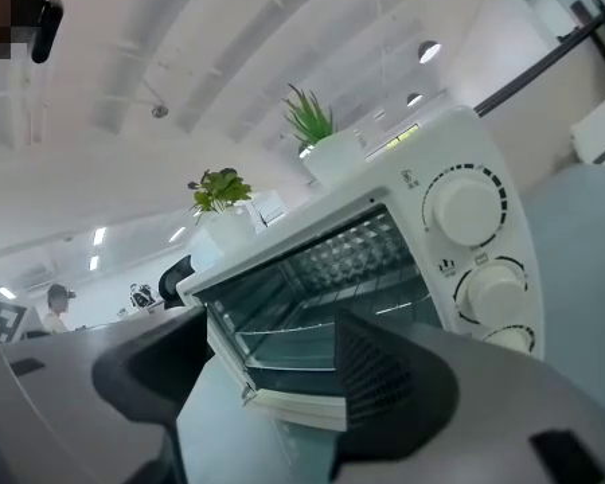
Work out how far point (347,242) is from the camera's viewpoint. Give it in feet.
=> 1.4
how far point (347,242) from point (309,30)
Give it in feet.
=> 12.4
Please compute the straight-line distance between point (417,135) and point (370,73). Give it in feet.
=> 16.8
